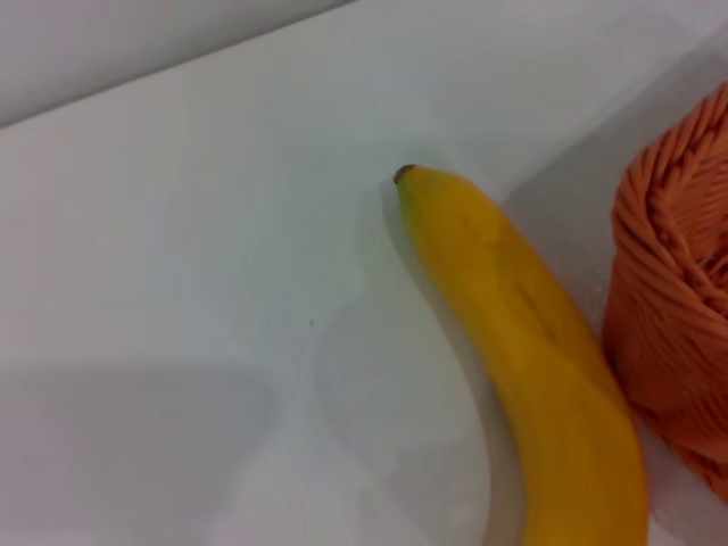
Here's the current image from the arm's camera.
Operator: Is pixel (290, 464) further away from the camera than pixel (555, 54)?
Robot: No.
Operator: Depth estimate for the woven basket wall located at (670, 307), please. I need it in centimetres.
Robot: ~18.3 centimeters.
Operator: Could you estimate how far pixel (273, 274) is from the camera (centimetres)?
Robot: ~27.3 centimeters.
Operator: The banana located at (535, 364) — depth (centimetres)?
Robot: ~23.5 centimeters.
